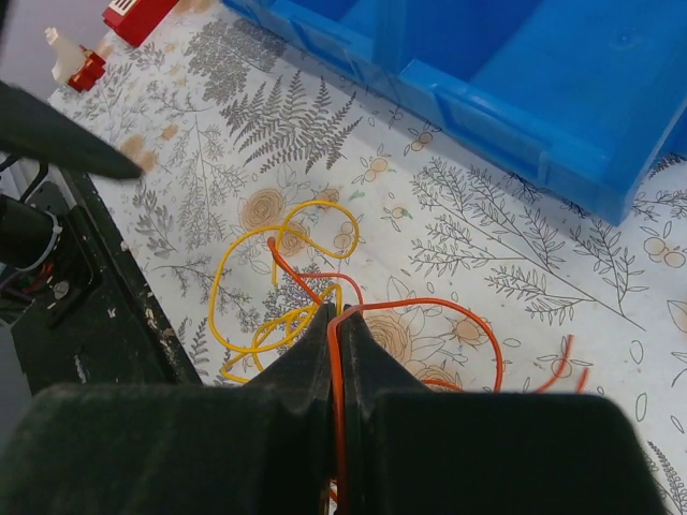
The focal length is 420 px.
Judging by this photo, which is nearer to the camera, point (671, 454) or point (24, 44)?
point (671, 454)

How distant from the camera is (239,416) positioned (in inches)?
1.28

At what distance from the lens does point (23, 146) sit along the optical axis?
0.438 ft

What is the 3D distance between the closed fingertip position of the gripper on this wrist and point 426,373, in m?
0.10

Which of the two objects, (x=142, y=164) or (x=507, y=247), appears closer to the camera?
(x=507, y=247)

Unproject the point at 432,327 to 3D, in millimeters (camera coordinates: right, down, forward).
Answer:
(50, 37, 240)

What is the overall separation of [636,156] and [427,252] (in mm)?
120

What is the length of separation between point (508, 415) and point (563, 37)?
1.023 ft

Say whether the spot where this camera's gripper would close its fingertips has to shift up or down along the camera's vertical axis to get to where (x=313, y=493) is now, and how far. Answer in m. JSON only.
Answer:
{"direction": "down", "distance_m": 0.017}

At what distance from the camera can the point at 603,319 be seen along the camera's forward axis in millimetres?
206

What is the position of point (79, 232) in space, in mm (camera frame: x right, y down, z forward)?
(-275, -31, 435)

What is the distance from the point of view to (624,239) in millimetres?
215

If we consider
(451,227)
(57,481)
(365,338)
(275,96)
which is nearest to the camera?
(57,481)

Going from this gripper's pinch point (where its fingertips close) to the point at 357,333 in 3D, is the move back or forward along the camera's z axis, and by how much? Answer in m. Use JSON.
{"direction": "back", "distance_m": 0.037}

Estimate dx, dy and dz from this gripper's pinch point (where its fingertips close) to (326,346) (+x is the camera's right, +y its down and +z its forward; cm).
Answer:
(-0.3, 0.1, -4.6)

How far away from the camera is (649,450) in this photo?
18.1 centimetres

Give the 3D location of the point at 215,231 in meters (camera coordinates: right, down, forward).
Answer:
(-0.105, -0.025, 0.344)

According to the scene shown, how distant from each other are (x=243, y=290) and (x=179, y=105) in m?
0.24

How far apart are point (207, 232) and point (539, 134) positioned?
0.843 ft

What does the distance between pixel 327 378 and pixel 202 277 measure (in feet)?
0.89

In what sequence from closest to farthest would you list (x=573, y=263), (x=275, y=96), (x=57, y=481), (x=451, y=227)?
(x=57, y=481) → (x=573, y=263) → (x=451, y=227) → (x=275, y=96)

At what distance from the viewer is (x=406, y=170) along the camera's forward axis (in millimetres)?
287

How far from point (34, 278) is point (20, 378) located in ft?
0.33

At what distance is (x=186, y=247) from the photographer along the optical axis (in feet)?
1.16

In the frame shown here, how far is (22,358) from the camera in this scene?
39.4 centimetres

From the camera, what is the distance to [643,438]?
0.18m
